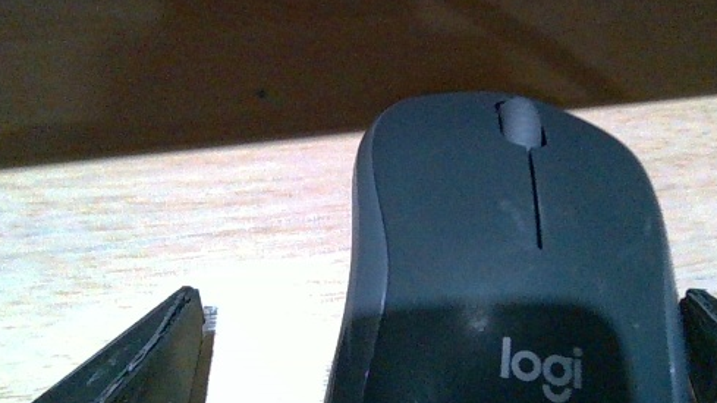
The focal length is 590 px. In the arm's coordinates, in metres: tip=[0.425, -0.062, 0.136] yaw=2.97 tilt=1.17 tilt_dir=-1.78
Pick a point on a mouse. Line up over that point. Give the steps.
Mouse: at (505, 321)
Spot straight below the gripper: (433, 310)
Offset right in the picture ≈ 0.008 m
Offset up in the picture ≈ -0.007 m
Picture right, in the arm's axes = (cos(yaw), sin(yaw)) = (cos(2.97), sin(2.97)) = (-0.985, 0.171)
Picture up, in the arm's axes = (-sin(yaw), cos(yaw)) = (-0.171, -0.985)
Move = offset right * picture right + offset up * picture up = 0.008 * (-0.985, 0.171) + (-0.007) * (-0.171, -0.985) = (-0.007, 0.008) m
Goal = tip + move = (0.425, -0.062) + (-0.007, 0.008) = (0.418, -0.054) m
Length of the move = sqrt((-0.007)^2 + 0.008^2) = 0.011 m
Lined up before moving (within 0.02 m)? 0.011 < 0.02, so yes
